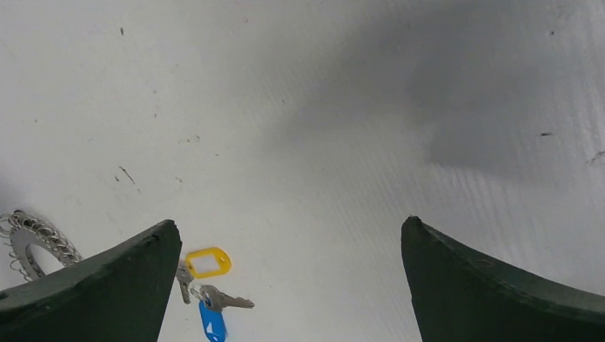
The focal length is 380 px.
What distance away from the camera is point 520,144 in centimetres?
14.3

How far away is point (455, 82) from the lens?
5.62 inches

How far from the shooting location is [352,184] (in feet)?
0.607

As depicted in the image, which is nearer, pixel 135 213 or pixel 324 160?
pixel 324 160

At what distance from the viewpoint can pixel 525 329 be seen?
70mm

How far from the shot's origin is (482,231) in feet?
0.546

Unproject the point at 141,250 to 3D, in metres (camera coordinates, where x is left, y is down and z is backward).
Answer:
(0.047, 0.023, -0.107)

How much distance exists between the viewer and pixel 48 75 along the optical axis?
0.265 metres

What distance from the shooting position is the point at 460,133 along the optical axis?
0.494 ft

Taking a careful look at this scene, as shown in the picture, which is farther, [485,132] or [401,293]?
[401,293]

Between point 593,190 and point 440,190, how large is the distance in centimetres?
5.4

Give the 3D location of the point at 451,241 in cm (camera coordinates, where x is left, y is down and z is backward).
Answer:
(-4.4, 2.1, -11.3)

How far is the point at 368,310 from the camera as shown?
0.732 feet

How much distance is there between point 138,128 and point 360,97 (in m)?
0.157

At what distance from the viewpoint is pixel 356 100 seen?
0.538ft

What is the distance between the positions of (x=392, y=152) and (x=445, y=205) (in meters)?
0.034

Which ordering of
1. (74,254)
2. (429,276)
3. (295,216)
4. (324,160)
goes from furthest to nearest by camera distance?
(74,254)
(295,216)
(324,160)
(429,276)

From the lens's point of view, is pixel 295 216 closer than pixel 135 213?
Yes

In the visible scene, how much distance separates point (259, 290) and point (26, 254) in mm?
354

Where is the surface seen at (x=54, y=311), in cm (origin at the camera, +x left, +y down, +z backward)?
(4.7, 2.7, -6.8)

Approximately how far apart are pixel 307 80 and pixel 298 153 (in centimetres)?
3.9

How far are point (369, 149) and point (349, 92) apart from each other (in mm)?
28

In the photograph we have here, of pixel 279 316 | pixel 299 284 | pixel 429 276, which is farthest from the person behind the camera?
pixel 279 316
